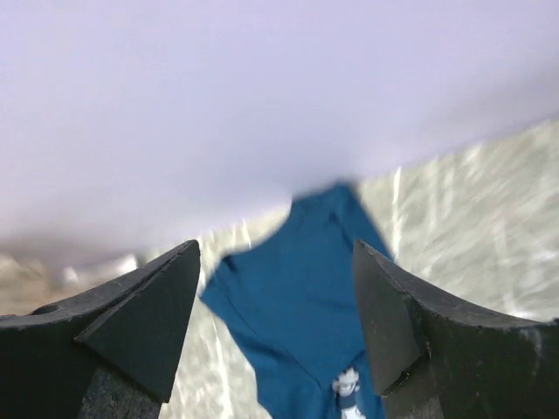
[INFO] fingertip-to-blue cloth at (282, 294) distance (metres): 0.34
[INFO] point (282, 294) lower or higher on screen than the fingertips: lower
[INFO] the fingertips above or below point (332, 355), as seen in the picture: above
